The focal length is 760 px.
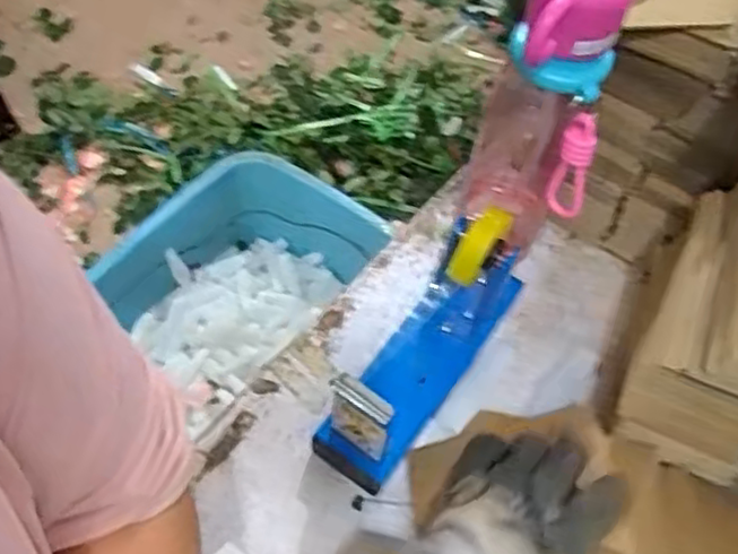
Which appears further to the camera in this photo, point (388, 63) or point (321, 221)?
point (388, 63)

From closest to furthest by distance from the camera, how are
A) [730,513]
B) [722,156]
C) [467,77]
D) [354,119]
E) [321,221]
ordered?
[730,513], [722,156], [321,221], [354,119], [467,77]

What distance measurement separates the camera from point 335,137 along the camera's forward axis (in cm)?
181.0

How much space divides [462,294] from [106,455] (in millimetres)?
353

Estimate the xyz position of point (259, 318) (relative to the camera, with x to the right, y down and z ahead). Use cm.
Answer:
(-18.6, 7.0, 128.0)

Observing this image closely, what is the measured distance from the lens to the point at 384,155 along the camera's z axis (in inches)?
67.18

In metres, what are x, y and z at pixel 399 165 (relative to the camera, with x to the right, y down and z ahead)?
(0.066, -0.243, 1.655)

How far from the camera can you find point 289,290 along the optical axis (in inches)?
52.79

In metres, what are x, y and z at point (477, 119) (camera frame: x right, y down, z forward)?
(0.272, -0.396, 1.904)

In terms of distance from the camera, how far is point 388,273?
0.642 m

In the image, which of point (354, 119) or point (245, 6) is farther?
point (245, 6)

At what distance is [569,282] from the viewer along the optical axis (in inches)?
25.64

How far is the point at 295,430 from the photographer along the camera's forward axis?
565 mm

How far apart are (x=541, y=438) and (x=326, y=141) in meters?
1.361

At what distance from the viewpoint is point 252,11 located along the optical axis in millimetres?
2140

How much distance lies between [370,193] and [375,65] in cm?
62.0

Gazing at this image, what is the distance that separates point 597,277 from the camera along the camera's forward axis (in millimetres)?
655

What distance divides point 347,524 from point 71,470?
0.945 feet

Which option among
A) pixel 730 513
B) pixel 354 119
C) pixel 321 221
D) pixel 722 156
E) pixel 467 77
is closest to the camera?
pixel 730 513

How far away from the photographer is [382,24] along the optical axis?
7.201ft

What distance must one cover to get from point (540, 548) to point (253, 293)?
0.970 metres

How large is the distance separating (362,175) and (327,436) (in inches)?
46.51
